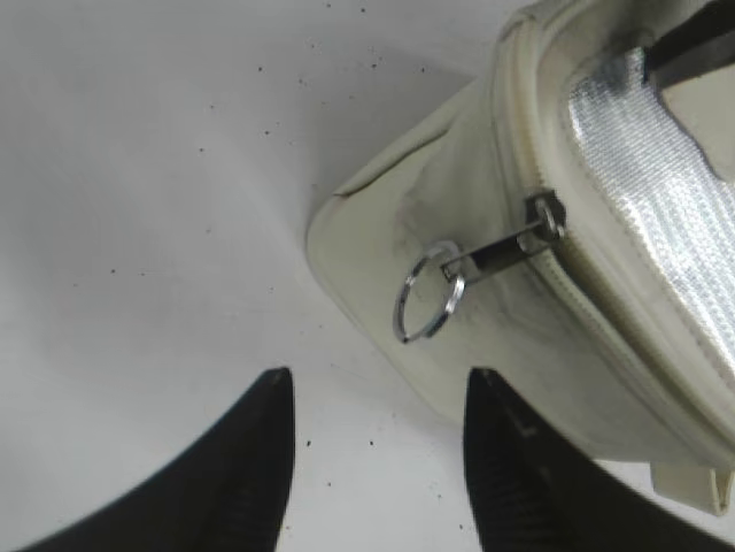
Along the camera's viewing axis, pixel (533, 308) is 14.9 centimetres out.
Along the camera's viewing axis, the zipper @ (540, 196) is 13.5 centimetres out.
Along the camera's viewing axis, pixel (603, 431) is 17.1 centimetres out.
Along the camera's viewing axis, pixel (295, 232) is 25.4 centimetres out.
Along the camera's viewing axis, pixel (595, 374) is 15.3 centimetres out.
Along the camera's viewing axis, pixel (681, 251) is 15.5 centimetres out.
